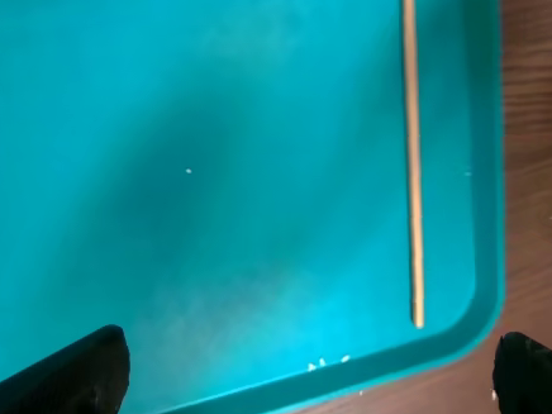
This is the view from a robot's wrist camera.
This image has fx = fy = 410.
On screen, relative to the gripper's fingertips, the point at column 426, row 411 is lower.
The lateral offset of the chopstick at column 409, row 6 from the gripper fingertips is 5.5 cm to the right.
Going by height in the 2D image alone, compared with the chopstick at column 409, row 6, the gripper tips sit lower.
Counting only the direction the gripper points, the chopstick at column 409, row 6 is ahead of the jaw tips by 19.1 cm.
